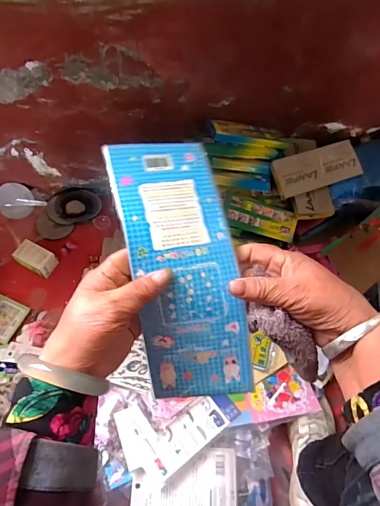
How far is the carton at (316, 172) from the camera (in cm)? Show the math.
Opposite edges: (275, 181), (357, 156)
Actual size ≈ 20.0 cm
Apparent size = √((357 - 275)² + (181 - 156)²) = 86 px
Focal length ≈ 370 px
Depth = focal length · actual size / apparent size = 370 · 20.0 / 86 = 86.0 cm
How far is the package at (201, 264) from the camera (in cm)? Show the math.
Opposite edges: (156, 144), (210, 395)
Actual size ≈ 23.9 cm
Apparent size = √((210 - 156)² + (395 - 144)²) = 257 px
Depth = focal length · actual size / apparent size = 370 · 23.9 / 257 = 34.4 cm
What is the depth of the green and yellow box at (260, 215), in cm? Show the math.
Opposite edges: (223, 204), (296, 227)
Actual size ≈ 17.3 cm
Apparent size = √((296 - 223)² + (227 - 204)²) = 77 px
Depth = focal length · actual size / apparent size = 370 · 17.3 / 77 = 83.1 cm
